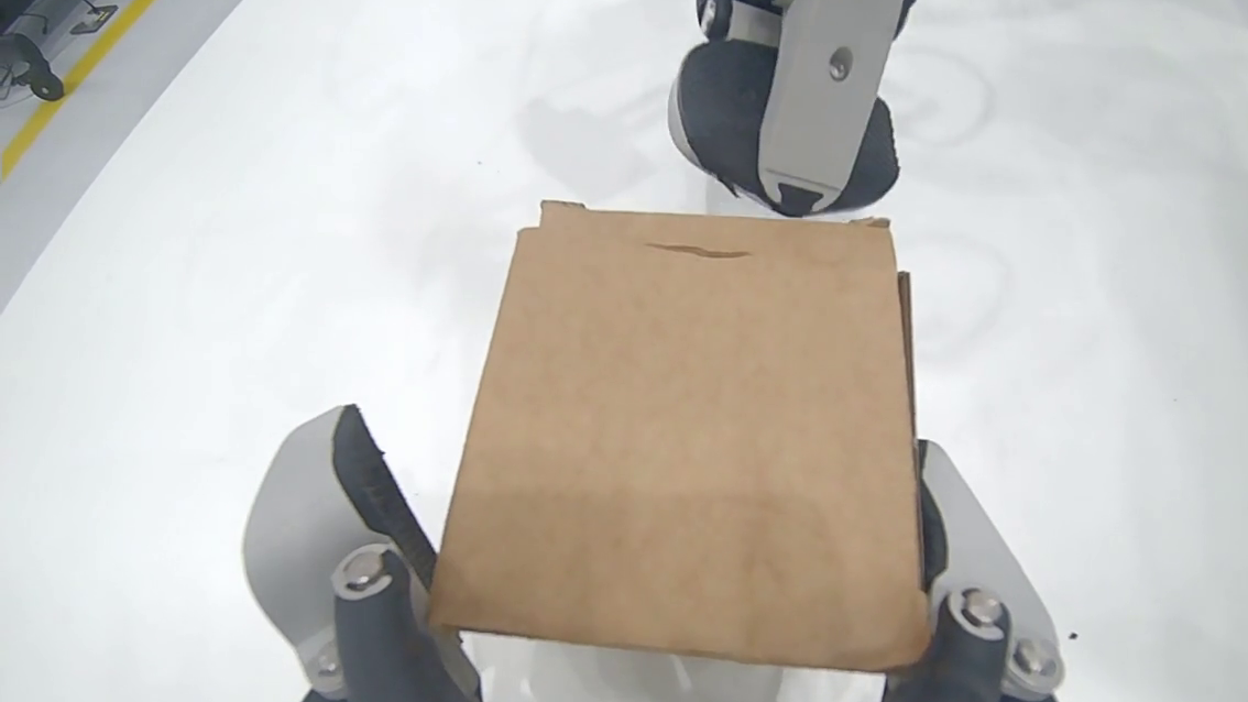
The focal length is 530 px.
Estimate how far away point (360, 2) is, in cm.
27.0
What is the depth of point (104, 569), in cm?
15.9
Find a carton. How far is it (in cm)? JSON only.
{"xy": [707, 351], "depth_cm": 10.7}
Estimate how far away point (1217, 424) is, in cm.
18.8
